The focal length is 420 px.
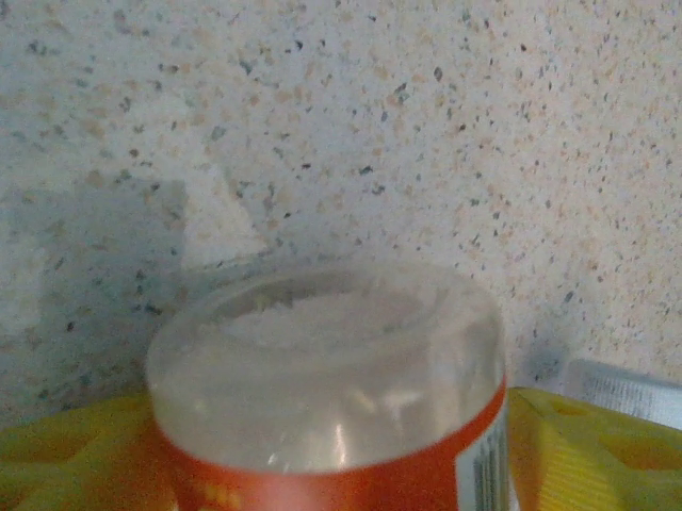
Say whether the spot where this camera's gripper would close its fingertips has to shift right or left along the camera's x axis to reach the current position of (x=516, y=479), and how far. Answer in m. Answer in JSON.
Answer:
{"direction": "right", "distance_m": 0.034}

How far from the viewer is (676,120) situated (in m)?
0.189

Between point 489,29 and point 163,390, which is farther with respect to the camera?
point 489,29

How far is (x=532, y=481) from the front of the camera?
0.076m

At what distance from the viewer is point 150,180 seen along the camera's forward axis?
89 millimetres

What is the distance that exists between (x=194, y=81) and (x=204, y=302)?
50mm

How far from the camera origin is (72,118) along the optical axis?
0.081 meters

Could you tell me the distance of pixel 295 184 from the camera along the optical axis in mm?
104

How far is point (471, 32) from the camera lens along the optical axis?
0.128 metres

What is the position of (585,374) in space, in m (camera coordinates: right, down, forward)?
(0.077, 0.038, 0.129)

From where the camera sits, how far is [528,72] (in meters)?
0.141

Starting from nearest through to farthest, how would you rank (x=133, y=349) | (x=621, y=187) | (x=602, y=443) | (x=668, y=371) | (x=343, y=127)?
(x=602, y=443), (x=133, y=349), (x=343, y=127), (x=621, y=187), (x=668, y=371)

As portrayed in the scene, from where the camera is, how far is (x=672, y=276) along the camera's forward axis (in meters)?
0.196

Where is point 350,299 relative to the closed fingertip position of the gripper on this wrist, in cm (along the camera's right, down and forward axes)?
(0.1, -2.3, 1.6)

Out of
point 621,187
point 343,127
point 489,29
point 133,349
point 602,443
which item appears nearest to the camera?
point 602,443

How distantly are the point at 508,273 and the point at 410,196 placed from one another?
0.049 m

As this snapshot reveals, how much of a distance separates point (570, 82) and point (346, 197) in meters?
0.105

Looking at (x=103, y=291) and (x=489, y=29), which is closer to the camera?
(x=103, y=291)

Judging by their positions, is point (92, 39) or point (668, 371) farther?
point (668, 371)

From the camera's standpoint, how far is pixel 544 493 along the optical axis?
72 mm

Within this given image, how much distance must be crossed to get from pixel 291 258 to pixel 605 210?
137mm

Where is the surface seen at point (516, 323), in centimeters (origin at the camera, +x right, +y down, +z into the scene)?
(6.2, 2.4, 14.6)

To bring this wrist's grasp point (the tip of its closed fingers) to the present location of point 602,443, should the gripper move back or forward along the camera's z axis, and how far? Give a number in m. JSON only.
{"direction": "back", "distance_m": 0.026}

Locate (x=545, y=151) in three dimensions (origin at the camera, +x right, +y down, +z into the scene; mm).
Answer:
(73, -37, 148)

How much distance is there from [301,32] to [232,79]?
0.87 inches

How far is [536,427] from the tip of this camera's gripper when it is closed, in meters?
0.039

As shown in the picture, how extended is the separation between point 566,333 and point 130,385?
151 millimetres
